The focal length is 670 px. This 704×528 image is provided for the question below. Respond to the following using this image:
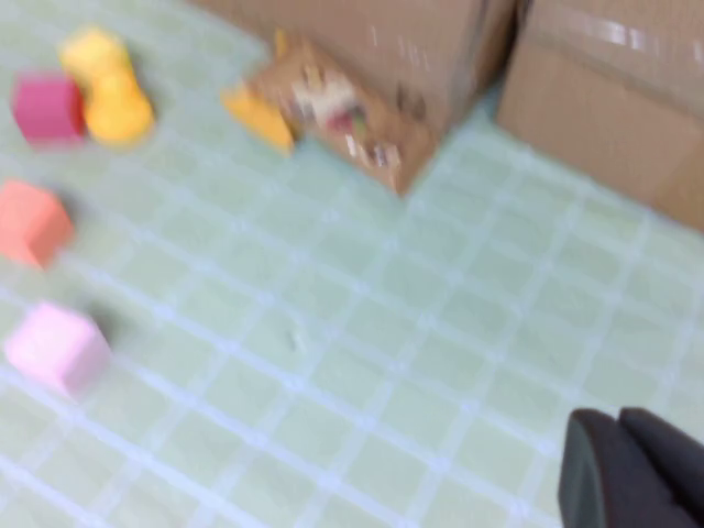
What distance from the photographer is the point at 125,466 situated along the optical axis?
14.14 inches

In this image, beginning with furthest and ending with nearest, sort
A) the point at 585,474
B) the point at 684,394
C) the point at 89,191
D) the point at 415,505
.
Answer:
1. the point at 89,191
2. the point at 684,394
3. the point at 415,505
4. the point at 585,474

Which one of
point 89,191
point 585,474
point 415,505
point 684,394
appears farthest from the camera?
point 89,191

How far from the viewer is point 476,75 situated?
444 mm

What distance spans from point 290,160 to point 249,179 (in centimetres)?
3.5

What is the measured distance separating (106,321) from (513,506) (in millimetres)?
257

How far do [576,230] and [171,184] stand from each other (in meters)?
0.28

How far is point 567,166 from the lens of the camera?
1.602 ft

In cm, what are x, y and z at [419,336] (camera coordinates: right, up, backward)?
(4.3, -3.5, -40.9)

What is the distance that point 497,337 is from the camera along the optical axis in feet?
1.35

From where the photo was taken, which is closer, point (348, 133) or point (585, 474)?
point (585, 474)

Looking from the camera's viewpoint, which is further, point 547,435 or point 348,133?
point 348,133

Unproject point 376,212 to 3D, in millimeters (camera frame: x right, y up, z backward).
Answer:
(18, 46, -458)

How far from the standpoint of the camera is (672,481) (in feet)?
0.30

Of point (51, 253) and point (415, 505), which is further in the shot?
point (51, 253)

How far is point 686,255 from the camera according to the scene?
1.483ft

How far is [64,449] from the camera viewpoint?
1.189 feet

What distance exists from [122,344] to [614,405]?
29.1cm

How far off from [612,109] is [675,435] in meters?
0.36

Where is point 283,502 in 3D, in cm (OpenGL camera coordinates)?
(-3.5, -11.8, -35.4)

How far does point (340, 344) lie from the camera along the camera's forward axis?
0.40m

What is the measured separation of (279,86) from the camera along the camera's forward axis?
0.47 m

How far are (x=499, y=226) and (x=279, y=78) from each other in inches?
7.28
